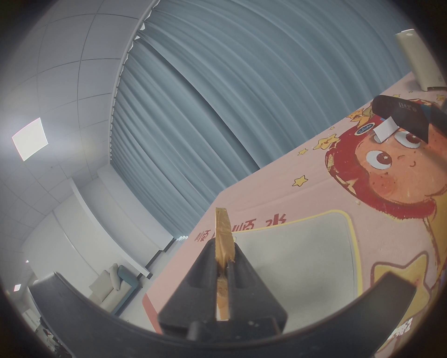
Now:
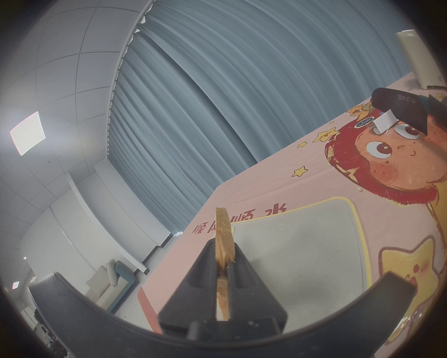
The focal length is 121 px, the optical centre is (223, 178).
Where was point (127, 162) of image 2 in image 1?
[129, 167]
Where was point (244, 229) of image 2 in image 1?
[245, 239]
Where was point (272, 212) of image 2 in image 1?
[272, 222]
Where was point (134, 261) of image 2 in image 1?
[137, 266]
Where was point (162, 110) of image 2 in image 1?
[163, 116]
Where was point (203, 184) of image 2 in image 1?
[205, 189]
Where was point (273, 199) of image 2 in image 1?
[273, 209]
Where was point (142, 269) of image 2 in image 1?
[145, 273]
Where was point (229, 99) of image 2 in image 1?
[229, 105]
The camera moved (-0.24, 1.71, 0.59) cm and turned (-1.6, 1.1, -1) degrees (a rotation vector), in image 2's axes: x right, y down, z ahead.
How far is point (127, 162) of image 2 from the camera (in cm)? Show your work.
Same point in image 1: (129, 167)
Lens distortion: too large to triangulate
Estimated depth ≈ 206.2 cm
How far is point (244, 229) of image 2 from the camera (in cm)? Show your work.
Same point in image 1: (245, 239)
Lens distortion: small
Without the rotation = (245, 239) rotated by (1.6, -1.1, 1) degrees = (241, 235)
Parallax in y = 235 − 229 = 6 px, too small to triangulate
Estimated depth ≈ 21.3 cm
